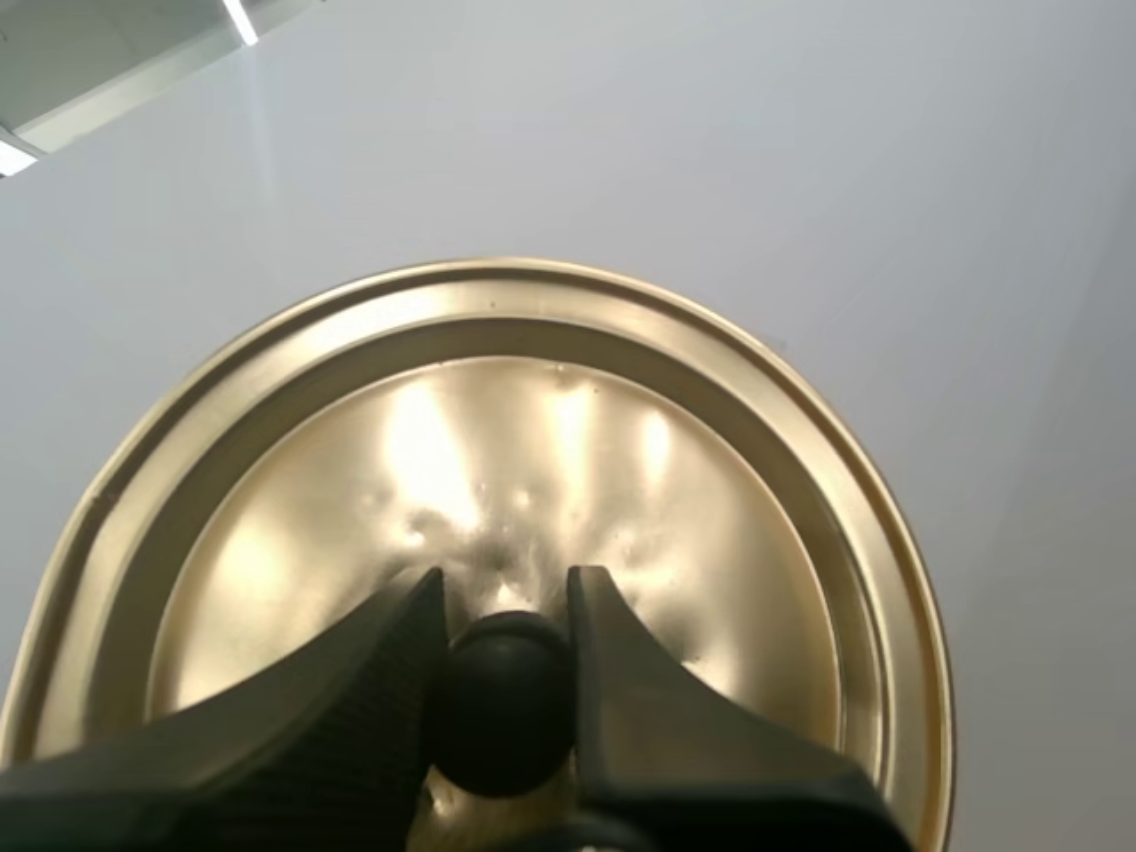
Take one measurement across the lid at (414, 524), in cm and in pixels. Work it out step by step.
True size: about 16.0 cm
Edges: (89, 493), (925, 573)
Apparent size = sqrt((925 - 89)^2 + (573 - 493)^2) = 840 px
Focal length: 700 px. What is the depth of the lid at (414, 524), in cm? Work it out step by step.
Depth = focal length * true size / apparent size = 700 * 16.0 / 840 = 13.3 cm
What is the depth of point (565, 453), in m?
0.143
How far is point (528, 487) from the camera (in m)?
0.141
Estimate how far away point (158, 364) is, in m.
0.386
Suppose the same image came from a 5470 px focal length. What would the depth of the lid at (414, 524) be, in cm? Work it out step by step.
Depth = focal length * true size / apparent size = 5470 * 16.0 / 840 = 104.2 cm
